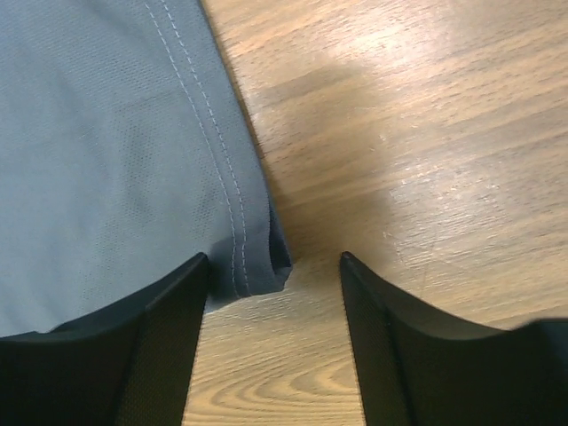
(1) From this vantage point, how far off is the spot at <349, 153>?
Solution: The z-distance from the camera to the spot at <349, 153> is 138 mm.
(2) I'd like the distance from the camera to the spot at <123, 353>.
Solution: The range from the camera to the spot at <123, 353> is 71 mm.
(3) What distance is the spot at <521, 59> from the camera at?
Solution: Seen from the camera, the spot at <521, 59> lies at a depth of 120 mm.
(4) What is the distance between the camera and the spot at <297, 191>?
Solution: The camera is separated from the spot at <297, 191> by 146 mm.
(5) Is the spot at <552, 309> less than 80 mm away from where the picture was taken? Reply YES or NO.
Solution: NO
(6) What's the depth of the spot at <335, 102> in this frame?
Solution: The z-distance from the camera to the spot at <335, 102> is 133 mm.
